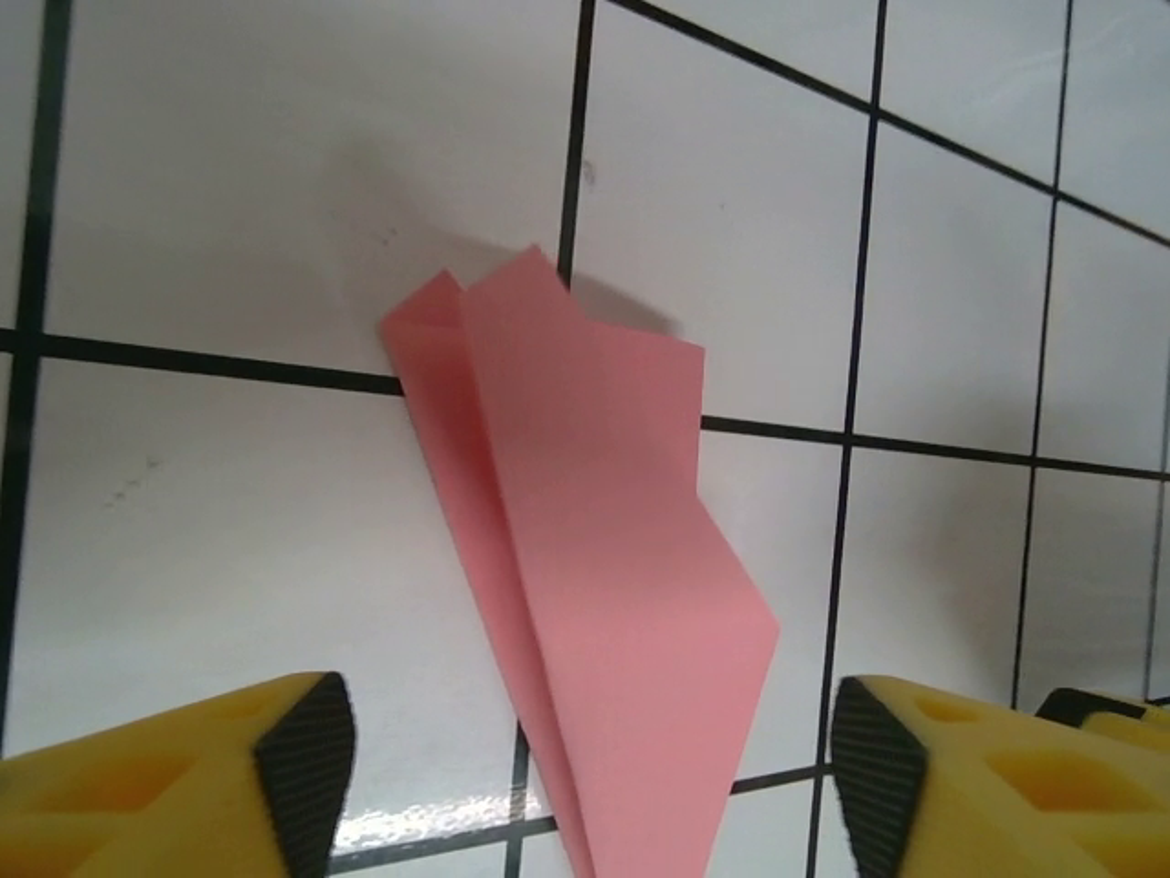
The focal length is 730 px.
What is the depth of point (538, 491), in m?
0.149
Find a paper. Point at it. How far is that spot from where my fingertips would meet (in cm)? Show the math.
Where the fingertips would meet: at (592, 706), depth ≈ 9.4 cm
Paper: at (631, 630), depth ≈ 16.0 cm
Ahead = object depth − fingertip depth = 16.0 − 9.4 = 6.6 cm
Right of the fingertips ≈ 1.0 cm
Down from the fingertips ≈ 0.7 cm
Straight-line distance = √(ahead² + right² + down²) = √(6.6² + 1.0² + 0.7²) = 6.7 cm
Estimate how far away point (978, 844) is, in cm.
6.1
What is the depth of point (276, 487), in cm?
14.1
